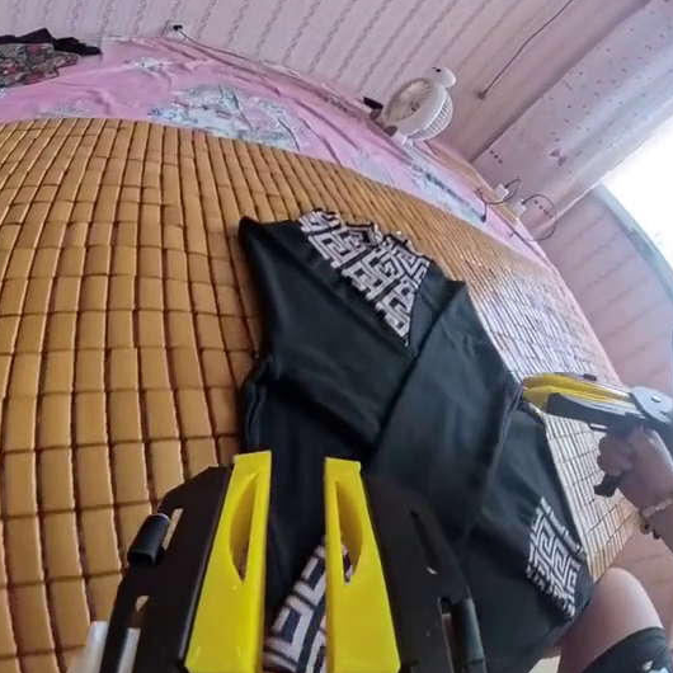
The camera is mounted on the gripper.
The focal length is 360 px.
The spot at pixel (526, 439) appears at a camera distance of 17.8 inches.
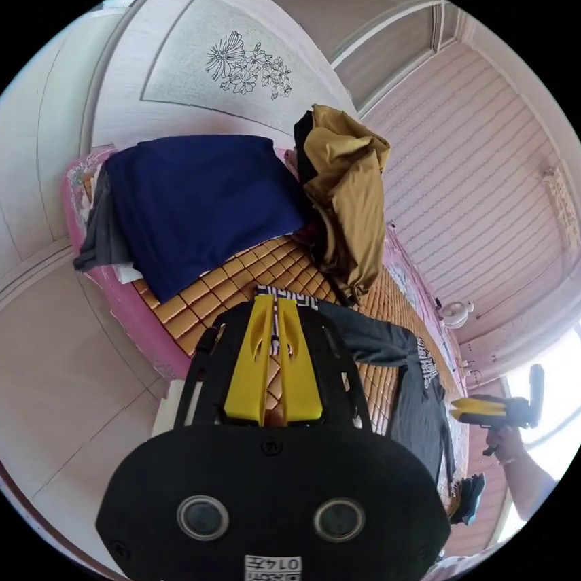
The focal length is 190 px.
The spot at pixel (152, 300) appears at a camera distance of 7.5 inches.
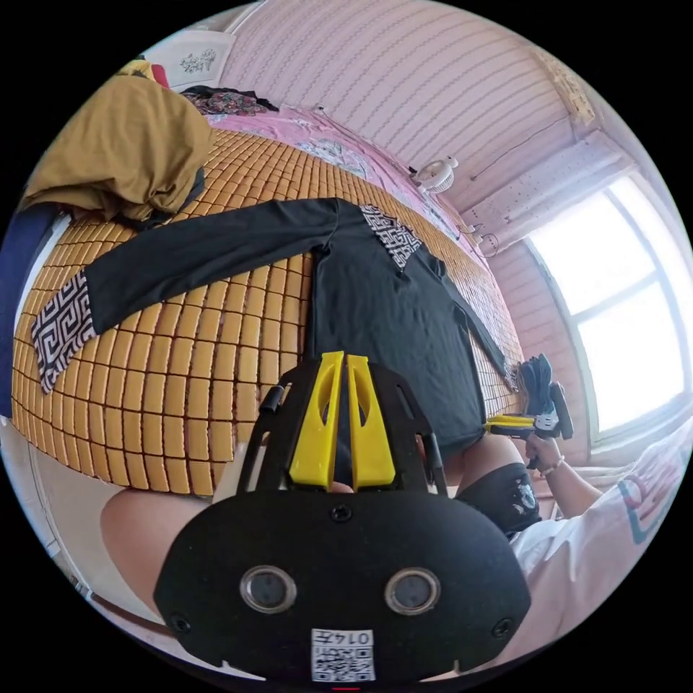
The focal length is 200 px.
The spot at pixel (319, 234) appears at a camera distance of 13.0 inches.
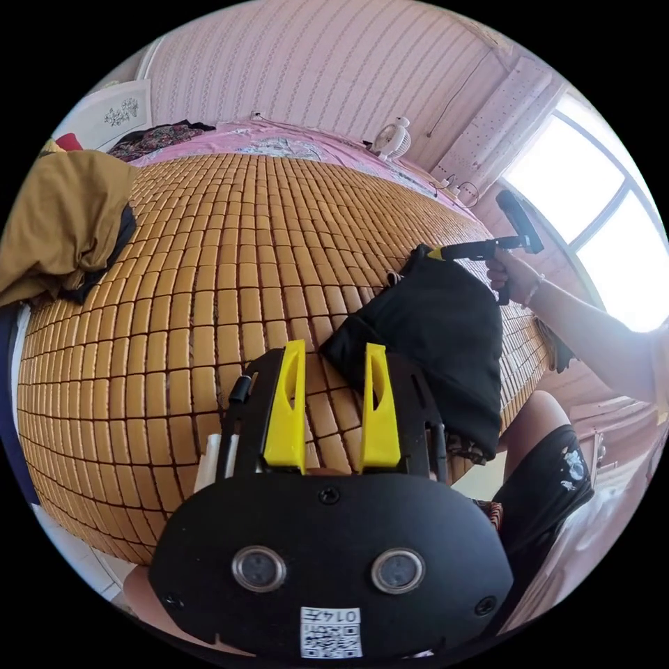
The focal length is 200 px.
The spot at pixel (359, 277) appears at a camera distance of 10.6 inches.
